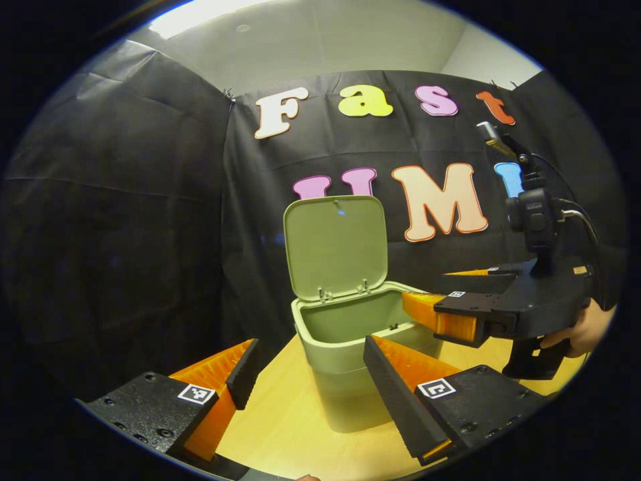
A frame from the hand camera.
In camera coordinates, the spot at (x=376, y=90) has a depth of 27.5 in.
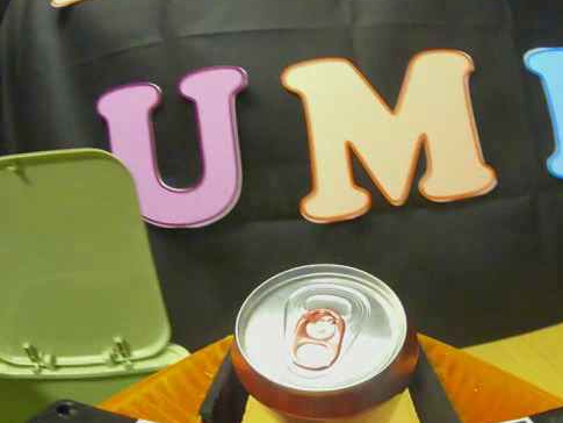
In camera coordinates, the spot at (x=127, y=310) has a depth of 11.2 in.
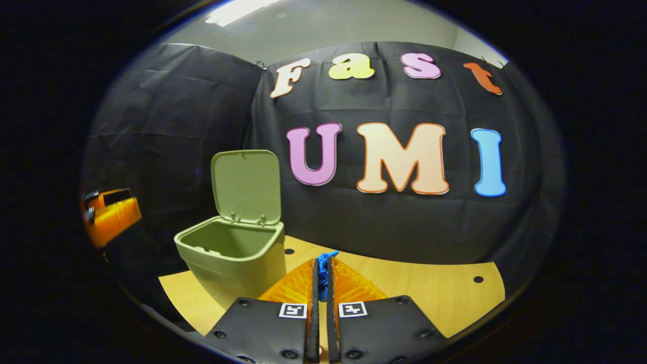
In camera coordinates, the spot at (x=201, y=193) has a depth of 24.9 in.
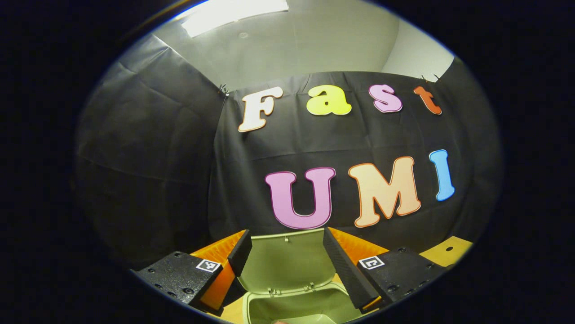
In camera coordinates, the spot at (x=282, y=201) has a depth of 23.2 in.
